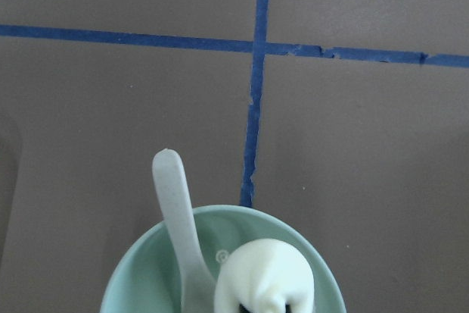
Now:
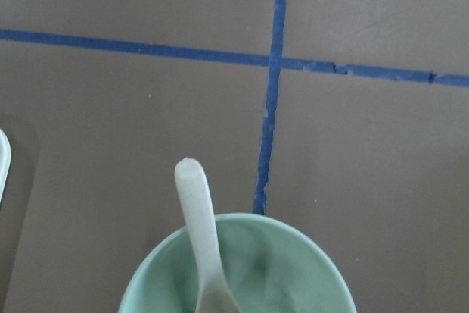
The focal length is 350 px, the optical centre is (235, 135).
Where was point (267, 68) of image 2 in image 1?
[251, 54]
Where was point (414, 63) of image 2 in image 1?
[403, 43]
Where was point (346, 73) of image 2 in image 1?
[333, 56]
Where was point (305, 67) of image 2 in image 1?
[290, 52]
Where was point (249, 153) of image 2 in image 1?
[234, 142]
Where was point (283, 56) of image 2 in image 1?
[267, 41]
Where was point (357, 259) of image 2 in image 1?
[347, 247]
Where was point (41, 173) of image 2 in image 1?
[24, 169]
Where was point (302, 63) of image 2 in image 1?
[288, 47]
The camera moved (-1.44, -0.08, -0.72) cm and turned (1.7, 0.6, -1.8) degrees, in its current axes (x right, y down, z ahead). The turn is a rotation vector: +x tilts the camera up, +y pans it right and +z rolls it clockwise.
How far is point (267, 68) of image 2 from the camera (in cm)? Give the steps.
Match in image 1: (251, 54)
Lens distortion: small
With the camera's turn undone = (251, 54) rotated by (-1.7, -0.6, 1.8) degrees = (250, 65)
Disparity in x = 250 - 267 = -17 px
Pixels from centre = 250 - 235 = 15 px
Depth = (focal length * move right - pixels from centre * move ahead) / disparity = (350 * (-1.44) - 15 * (-0.72)) / (-17) = (-504 - (-10.8)) / (-17) = -493.2 / (-17) = 29.0 cm
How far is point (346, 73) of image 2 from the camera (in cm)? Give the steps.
Match in image 1: (333, 56)
Lens distortion: small
With the camera's turn undone = (333, 56) rotated by (-1.7, -0.6, 1.8) degrees = (331, 70)
Disparity in x = 331 - 346 = -15 px
Pixels from centre = 331 - 235 = 96 px
Depth = (focal length * move right - pixels from centre * move ahead) / disparity = (350 * (-1.44) - 96 * (-0.72)) / (-15) = (-504 - (-69.12)) / (-15) = -434.88 / (-15) = 29.0 cm
